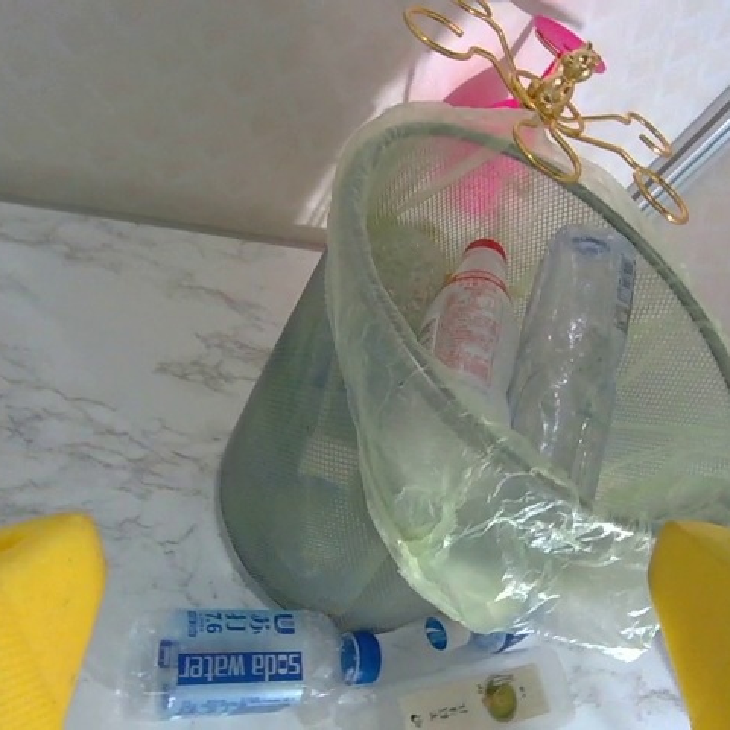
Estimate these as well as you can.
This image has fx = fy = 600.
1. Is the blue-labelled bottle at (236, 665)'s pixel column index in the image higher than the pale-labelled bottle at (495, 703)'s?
no
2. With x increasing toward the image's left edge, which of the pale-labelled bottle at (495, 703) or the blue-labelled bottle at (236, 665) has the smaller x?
the pale-labelled bottle
